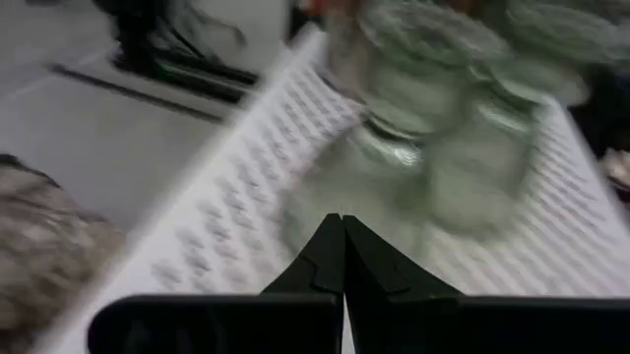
distance from camera to the spot at [344, 85]	223 mm
measured distance the spot at [284, 106] to the spot at [125, 93]	1940 mm
the spot at [125, 93] vs the spot at [303, 191] closest	the spot at [303, 191]
front-most of the spot at [323, 136], the spot at [20, 91]	the spot at [323, 136]
